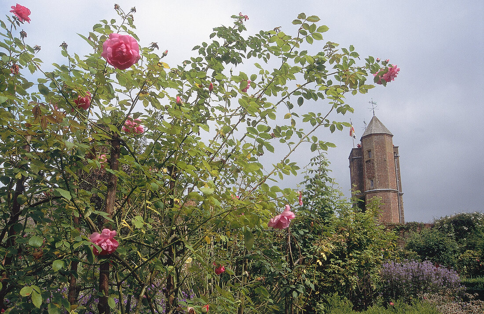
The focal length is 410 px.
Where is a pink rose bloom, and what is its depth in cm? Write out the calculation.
Position in the image: (121, 51)
Edge pixels: (102, 44), (139, 58)
Apparent span = √((139 − 102)² + (58 − 44)²) = 40 px
Physical span ≈ 10.0 cm
Depth = focal length × physical span / apparent span = 410 × 10.0 / 40 = 102.5 cm
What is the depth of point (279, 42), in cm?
119.3
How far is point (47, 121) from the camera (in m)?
1.06
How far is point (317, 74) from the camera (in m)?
1.26
